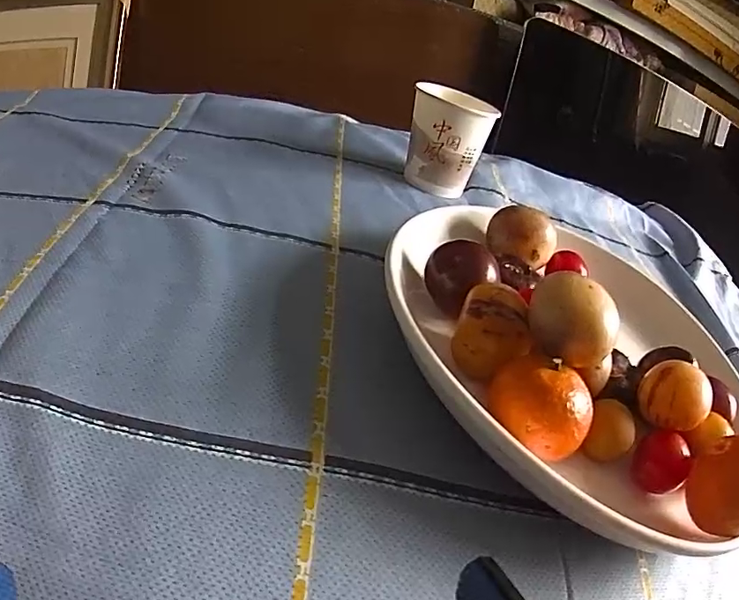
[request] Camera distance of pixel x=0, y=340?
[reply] ~20 centimeters.
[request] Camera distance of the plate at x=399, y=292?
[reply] ~24 centimeters.
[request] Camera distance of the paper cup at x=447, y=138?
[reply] ~42 centimeters.
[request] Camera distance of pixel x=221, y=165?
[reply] ~40 centimeters.
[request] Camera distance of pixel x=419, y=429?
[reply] ~23 centimeters.
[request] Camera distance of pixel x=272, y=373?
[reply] ~23 centimeters.
